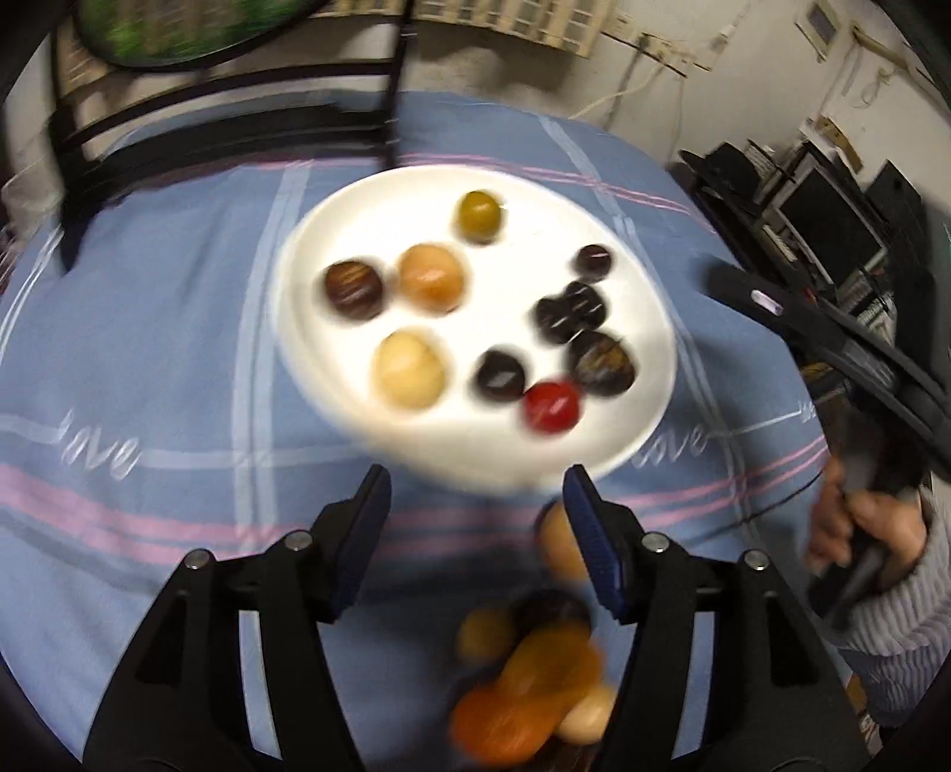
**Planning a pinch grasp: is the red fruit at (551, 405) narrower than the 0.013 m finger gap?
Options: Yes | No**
No

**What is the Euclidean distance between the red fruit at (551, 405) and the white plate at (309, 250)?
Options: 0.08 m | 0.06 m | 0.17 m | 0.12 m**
0.17 m

